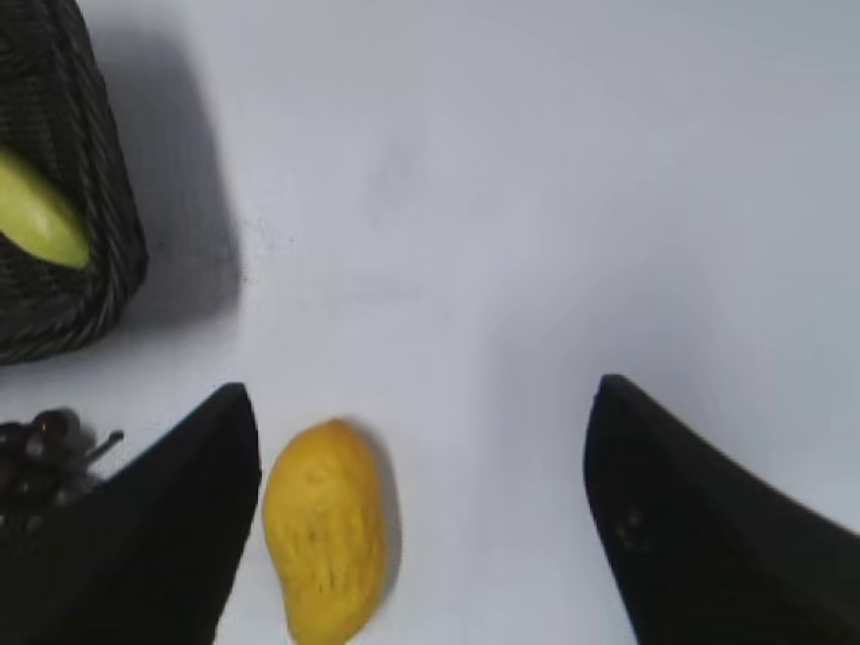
**Would the basket seen at (94, 257) remain out ahead of the end effector after it moves 10 centimetres forward?**
yep

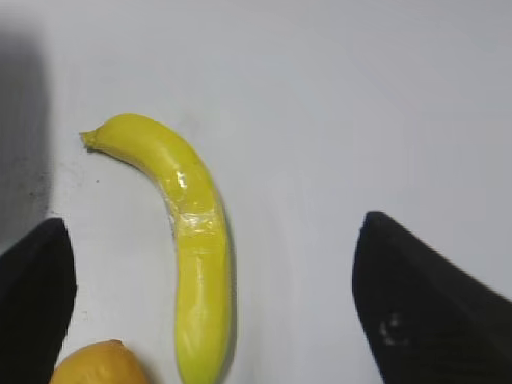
**Would the banana seen at (195, 254) remain out ahead of the end effector after it moves 30 centimetres forward?**
nope

